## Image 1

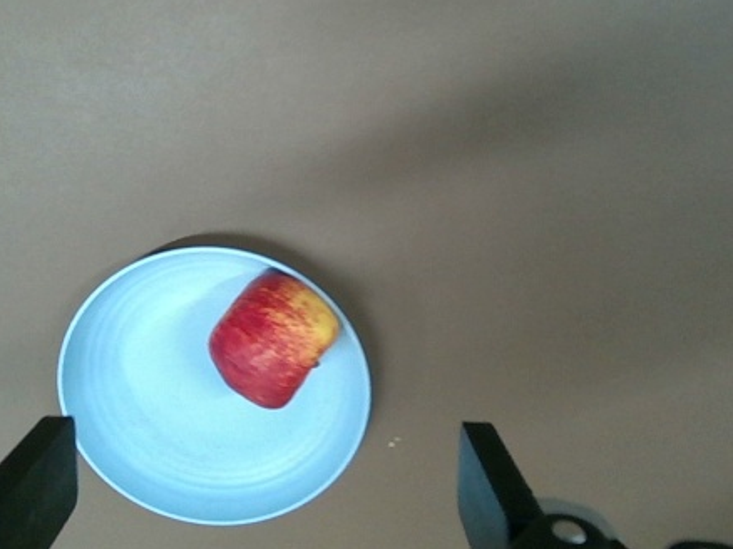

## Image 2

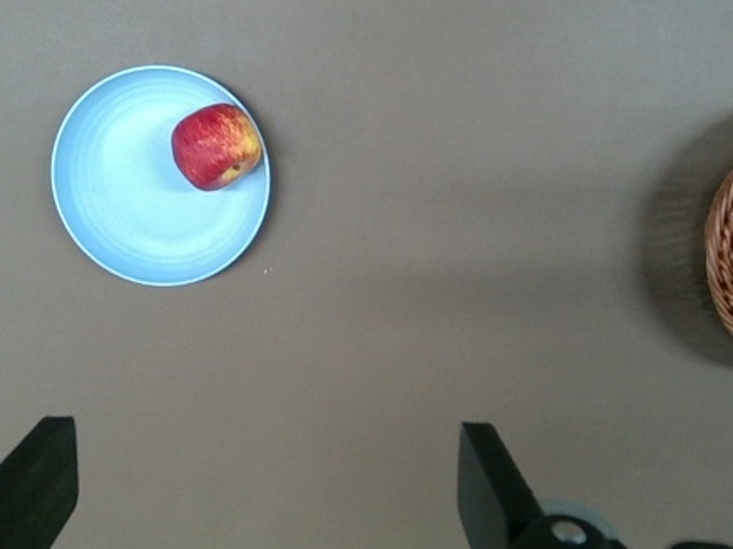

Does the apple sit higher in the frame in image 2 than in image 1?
Yes.
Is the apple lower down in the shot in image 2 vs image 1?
No.
